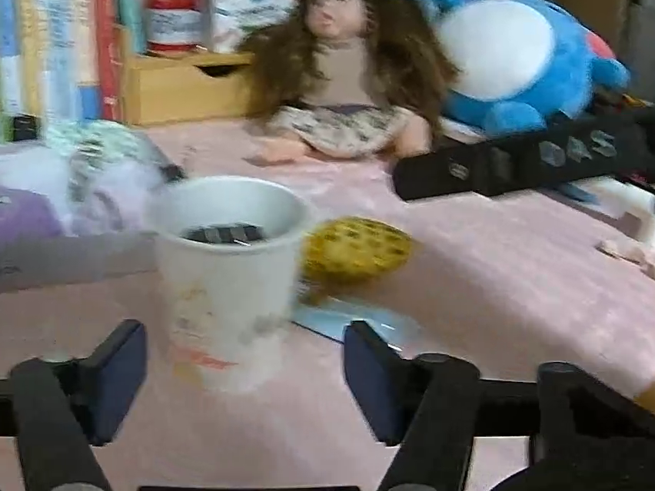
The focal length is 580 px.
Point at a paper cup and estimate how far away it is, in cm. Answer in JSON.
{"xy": [230, 278], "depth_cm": 24.2}
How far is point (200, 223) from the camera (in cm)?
28.9
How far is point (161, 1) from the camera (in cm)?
64.5
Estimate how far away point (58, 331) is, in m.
0.31
